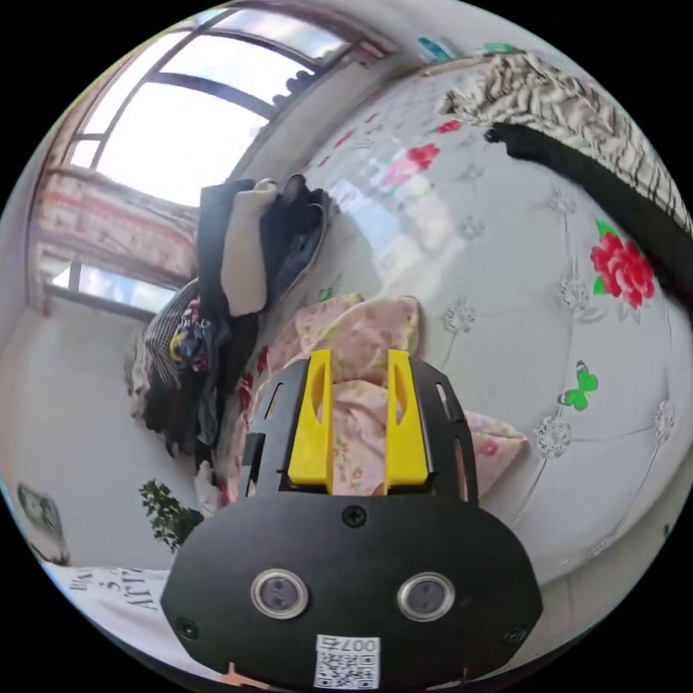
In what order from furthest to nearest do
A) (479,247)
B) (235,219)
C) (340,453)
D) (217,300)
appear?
1. (217,300)
2. (235,219)
3. (340,453)
4. (479,247)

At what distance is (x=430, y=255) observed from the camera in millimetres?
282

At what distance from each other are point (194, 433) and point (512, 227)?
1.449 m

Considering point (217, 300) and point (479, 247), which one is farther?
point (217, 300)

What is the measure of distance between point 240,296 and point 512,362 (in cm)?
68.0

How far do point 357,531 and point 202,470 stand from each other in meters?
1.445

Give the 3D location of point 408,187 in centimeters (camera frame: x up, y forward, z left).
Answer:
(34.2, 35.9, -13.2)

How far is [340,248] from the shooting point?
0.484 m

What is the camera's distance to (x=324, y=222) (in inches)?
21.46

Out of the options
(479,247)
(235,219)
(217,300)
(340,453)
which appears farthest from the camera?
(217,300)

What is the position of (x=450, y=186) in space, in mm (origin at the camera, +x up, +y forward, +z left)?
(287, 278, -184)

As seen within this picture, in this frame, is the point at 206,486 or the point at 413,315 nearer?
the point at 413,315

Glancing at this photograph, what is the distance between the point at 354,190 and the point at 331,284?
34.1 centimetres

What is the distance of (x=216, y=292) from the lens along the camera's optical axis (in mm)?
600

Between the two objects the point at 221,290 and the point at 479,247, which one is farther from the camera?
the point at 221,290

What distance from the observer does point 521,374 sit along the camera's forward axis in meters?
0.161

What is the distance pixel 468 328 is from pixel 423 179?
1.137 feet

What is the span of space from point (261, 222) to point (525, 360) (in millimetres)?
655

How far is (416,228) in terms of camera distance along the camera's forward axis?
31.5cm

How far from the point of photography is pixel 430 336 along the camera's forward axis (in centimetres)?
25.1

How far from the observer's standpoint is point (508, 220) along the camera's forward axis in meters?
0.197

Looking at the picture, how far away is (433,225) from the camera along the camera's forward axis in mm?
291

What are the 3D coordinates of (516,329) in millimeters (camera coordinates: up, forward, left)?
(20, 175, -179)
